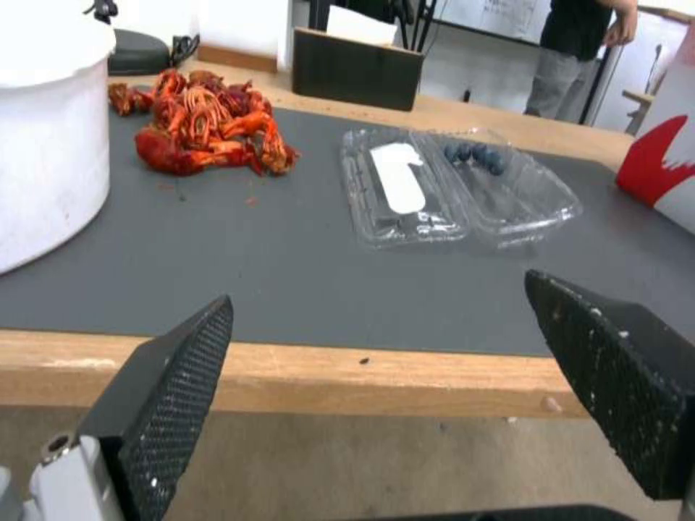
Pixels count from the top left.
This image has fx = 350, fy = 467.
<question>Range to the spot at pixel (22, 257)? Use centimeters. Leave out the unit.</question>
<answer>21.0</answer>
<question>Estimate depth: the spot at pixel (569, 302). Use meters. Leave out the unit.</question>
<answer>0.095</answer>
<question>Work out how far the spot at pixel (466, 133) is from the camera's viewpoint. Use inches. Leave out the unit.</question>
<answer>24.4</answer>
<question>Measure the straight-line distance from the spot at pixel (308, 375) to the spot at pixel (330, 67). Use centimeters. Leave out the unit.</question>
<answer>49.8</answer>
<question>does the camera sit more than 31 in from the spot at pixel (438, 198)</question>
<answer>No</answer>
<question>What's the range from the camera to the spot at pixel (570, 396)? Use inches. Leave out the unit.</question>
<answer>8.8</answer>
